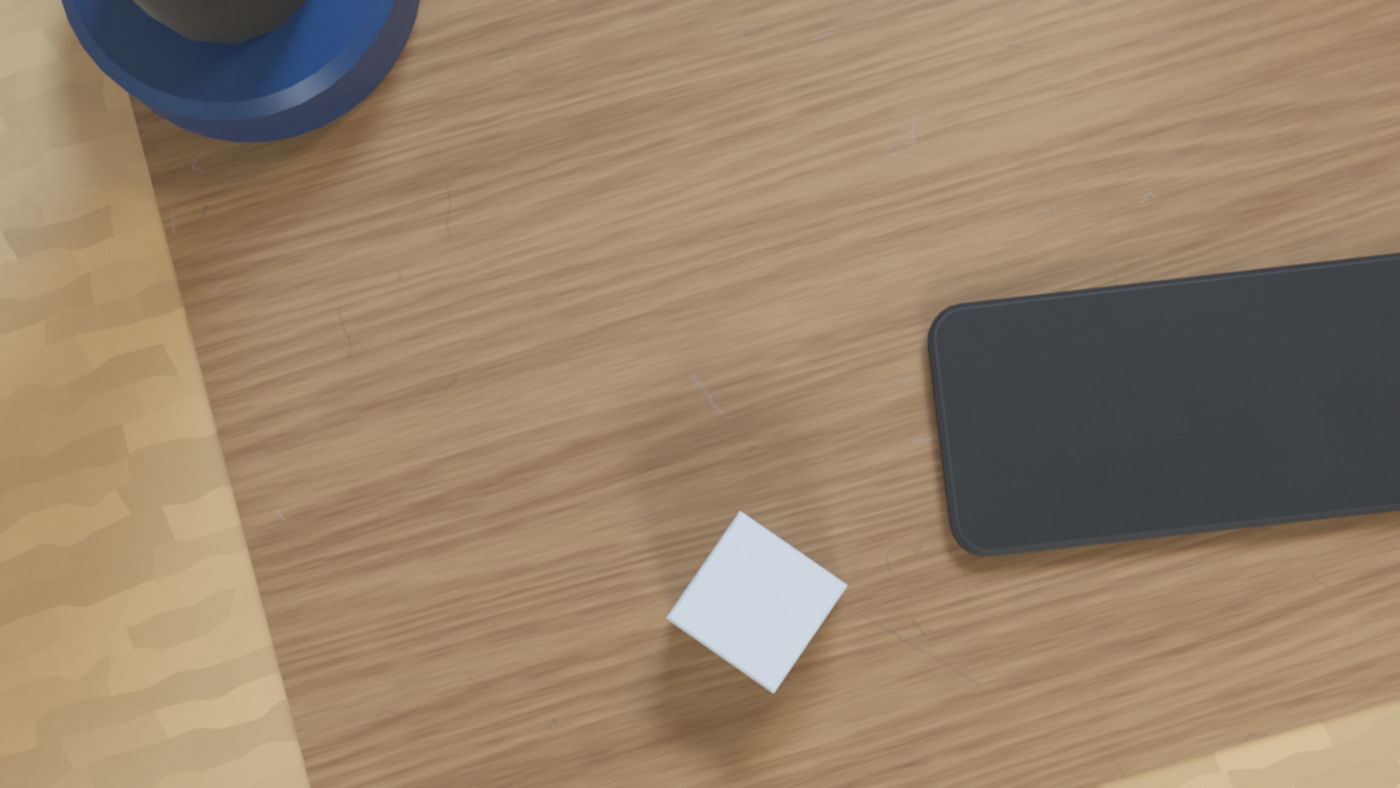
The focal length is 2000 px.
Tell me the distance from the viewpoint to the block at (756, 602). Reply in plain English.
From the viewpoint of this photo, the block at (756, 602) is 52.2 centimetres away.

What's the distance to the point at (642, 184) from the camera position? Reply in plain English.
Seen from the camera, the point at (642, 184) lies at a depth of 56.8 centimetres.

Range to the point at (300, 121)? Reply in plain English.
The camera is separated from the point at (300, 121) by 55.7 centimetres.

